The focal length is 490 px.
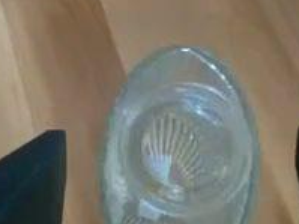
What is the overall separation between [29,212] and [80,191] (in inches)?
4.62

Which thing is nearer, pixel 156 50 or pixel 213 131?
pixel 213 131

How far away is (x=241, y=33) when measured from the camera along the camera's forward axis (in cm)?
22.2

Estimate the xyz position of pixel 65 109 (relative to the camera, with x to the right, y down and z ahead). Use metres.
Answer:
(-0.036, -0.002, 0.206)

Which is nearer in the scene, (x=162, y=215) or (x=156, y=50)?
(x=162, y=215)

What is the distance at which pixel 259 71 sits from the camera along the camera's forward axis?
0.22 metres

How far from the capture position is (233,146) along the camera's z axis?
12.8cm

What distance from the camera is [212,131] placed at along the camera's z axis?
0.13 meters

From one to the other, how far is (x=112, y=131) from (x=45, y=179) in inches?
1.80

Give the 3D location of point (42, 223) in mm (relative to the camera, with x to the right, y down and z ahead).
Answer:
(-19, 19, 88)

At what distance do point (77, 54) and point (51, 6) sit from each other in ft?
0.09

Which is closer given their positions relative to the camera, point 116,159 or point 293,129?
point 116,159

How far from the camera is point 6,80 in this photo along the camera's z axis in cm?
20.8

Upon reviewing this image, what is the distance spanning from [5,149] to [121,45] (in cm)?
6.6

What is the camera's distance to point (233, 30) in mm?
222

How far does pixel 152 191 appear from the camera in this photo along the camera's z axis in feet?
0.41

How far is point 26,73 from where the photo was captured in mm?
210
